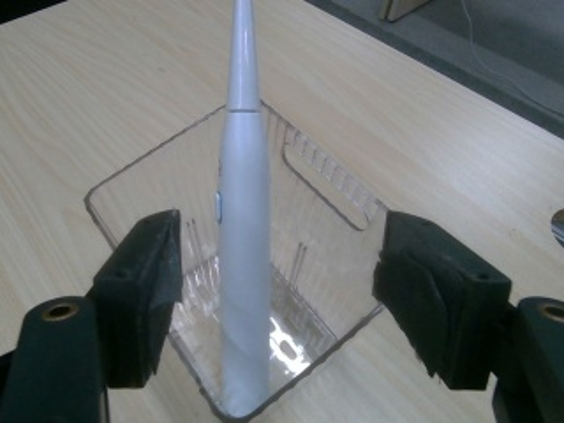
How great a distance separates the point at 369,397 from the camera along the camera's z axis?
0.218m

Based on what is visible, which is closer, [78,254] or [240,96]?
[240,96]

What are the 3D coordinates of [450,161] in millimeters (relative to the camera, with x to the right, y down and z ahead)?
(135, -41, 324)

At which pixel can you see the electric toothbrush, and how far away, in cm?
(244, 265), 15.0 cm

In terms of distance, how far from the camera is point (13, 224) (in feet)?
0.833

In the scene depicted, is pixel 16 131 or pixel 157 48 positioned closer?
pixel 16 131

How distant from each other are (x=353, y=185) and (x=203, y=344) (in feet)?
0.440

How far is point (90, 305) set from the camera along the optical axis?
0.063 meters

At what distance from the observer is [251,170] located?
5.58 inches

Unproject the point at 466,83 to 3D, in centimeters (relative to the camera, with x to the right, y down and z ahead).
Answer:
(67.2, -47.0, 147.0)

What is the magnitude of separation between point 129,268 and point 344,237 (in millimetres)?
122

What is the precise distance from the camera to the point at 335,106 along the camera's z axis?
0.350 metres

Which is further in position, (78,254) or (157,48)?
(157,48)

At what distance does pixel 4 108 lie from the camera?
12.44 inches

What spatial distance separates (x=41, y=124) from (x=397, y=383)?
0.332m

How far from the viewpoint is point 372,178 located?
306 millimetres

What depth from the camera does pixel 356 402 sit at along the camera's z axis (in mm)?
216

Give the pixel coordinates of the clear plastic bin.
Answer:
(332, 182)

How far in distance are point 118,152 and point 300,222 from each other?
18.1 cm
